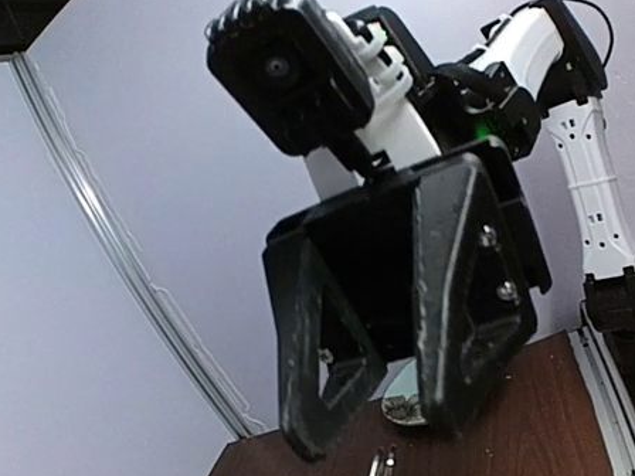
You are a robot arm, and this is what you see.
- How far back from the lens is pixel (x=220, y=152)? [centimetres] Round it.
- 79 centimetres.
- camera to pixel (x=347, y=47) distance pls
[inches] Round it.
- 5 inches.
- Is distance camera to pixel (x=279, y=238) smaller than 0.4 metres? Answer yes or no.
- Yes.
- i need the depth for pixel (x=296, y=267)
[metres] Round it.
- 0.16 metres.
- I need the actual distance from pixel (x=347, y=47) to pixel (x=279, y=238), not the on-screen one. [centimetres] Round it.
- 7 centimetres.
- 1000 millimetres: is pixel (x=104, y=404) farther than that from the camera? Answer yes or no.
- No.
